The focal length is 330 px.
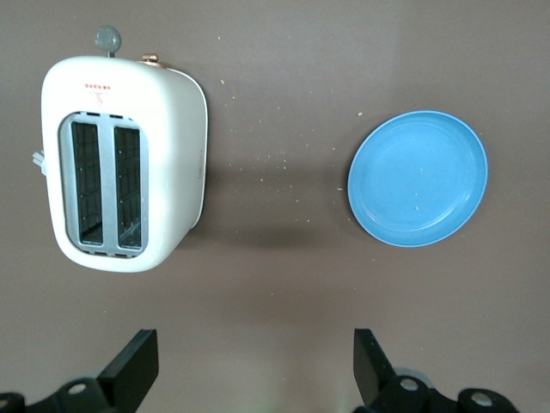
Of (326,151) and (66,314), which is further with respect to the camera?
(66,314)

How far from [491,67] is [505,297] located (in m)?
0.369

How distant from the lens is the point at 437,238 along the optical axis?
1.647ft

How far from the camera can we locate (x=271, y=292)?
21.86 inches

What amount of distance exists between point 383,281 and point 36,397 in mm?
680

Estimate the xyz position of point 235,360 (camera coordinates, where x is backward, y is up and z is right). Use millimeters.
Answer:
(-599, -272, -77)

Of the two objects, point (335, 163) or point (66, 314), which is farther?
point (66, 314)

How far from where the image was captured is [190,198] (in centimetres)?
41.8

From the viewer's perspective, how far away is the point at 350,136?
0.477 metres

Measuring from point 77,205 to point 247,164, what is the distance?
227 mm

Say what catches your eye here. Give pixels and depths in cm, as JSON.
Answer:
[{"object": "blue plate", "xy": [418, 179], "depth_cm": 48.9}, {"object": "cream toaster", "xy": [125, 199], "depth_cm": 35.7}]

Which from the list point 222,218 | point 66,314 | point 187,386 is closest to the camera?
point 222,218

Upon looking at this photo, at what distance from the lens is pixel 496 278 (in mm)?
545

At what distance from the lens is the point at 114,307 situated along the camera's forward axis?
56.7 centimetres

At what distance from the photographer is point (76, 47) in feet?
1.454

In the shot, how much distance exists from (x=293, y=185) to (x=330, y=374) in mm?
362

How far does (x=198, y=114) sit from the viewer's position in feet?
1.367

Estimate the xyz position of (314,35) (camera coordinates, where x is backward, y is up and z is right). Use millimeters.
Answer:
(-437, 230, 49)
